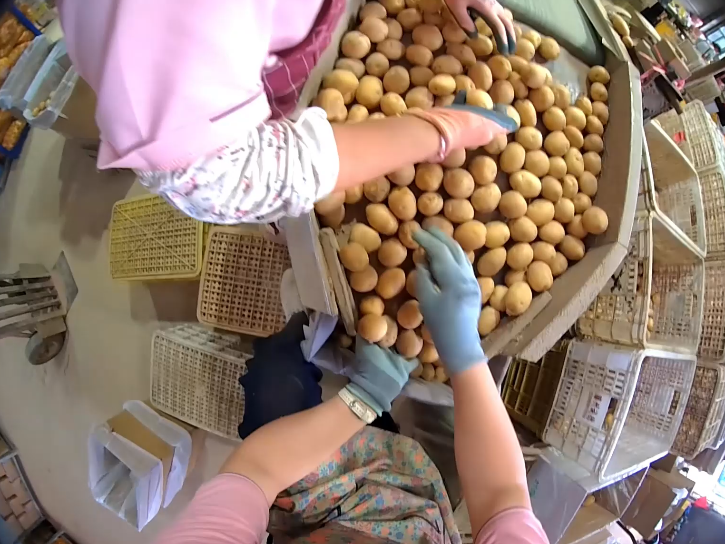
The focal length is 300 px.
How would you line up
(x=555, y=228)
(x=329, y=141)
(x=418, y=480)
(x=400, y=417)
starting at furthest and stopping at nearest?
(x=400, y=417)
(x=418, y=480)
(x=555, y=228)
(x=329, y=141)

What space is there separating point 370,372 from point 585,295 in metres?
0.358

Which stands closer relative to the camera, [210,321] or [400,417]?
[210,321]

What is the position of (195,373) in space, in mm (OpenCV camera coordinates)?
(-631, 375, 934)

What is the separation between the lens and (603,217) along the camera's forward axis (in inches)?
14.30

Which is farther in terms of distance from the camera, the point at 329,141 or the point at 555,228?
the point at 555,228

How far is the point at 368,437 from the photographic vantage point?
0.572 metres

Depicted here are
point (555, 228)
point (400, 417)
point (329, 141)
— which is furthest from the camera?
point (400, 417)

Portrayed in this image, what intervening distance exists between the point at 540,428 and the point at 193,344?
1232 millimetres

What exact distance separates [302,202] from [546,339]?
0.392 meters

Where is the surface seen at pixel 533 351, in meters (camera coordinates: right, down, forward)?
(0.256, 0.118, 0.378)

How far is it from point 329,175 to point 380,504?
535mm

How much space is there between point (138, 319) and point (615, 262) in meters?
1.795

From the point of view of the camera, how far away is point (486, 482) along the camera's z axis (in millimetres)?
280

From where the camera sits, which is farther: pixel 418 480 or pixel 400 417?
pixel 400 417

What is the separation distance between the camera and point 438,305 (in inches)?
13.29

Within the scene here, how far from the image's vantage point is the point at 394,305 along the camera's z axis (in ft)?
1.633

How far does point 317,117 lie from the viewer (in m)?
0.217

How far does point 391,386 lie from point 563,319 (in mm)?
287

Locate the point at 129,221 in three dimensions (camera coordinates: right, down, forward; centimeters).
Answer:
(-95.6, -21.4, 91.5)

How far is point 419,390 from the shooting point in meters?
0.609

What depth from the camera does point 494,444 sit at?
0.948 ft

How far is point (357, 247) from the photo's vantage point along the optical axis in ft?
1.364
